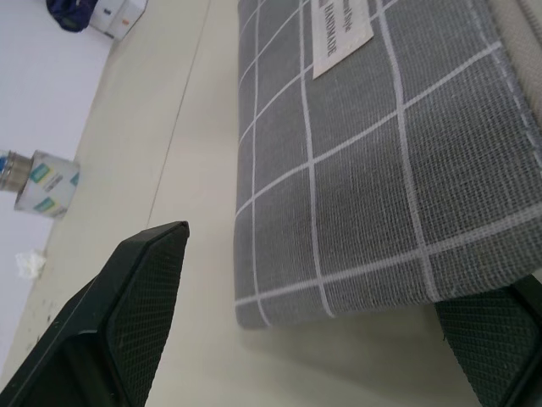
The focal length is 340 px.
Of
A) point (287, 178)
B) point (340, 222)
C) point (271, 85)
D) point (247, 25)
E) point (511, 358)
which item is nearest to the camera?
point (511, 358)

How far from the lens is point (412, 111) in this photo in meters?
0.077

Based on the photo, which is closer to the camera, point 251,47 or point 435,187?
point 435,187

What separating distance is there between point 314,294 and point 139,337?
0.149 ft

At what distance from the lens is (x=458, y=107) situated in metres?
0.069

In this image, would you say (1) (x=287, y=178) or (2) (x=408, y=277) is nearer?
(2) (x=408, y=277)

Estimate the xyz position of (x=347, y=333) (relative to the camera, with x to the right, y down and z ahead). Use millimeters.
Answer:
(25, 41, 106)

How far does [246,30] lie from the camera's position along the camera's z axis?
0.578 feet

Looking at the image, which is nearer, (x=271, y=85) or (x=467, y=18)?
(x=467, y=18)

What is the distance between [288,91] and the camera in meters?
0.122

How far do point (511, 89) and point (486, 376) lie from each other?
5.9cm

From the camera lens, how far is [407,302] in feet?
0.231

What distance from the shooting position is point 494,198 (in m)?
0.061

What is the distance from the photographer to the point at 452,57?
7.4 cm

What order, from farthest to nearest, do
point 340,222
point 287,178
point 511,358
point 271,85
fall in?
point 271,85, point 287,178, point 340,222, point 511,358

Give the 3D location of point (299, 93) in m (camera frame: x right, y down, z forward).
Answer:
(0.010, -0.039, 0.116)

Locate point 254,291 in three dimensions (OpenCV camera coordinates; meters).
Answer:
(-0.006, 0.030, 0.115)

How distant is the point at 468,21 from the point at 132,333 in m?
0.097

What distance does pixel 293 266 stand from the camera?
3.92 inches

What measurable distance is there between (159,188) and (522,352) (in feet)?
0.789

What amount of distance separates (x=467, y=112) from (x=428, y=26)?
0.029 metres

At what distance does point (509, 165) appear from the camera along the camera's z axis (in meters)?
0.060

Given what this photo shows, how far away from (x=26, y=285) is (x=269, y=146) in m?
0.606
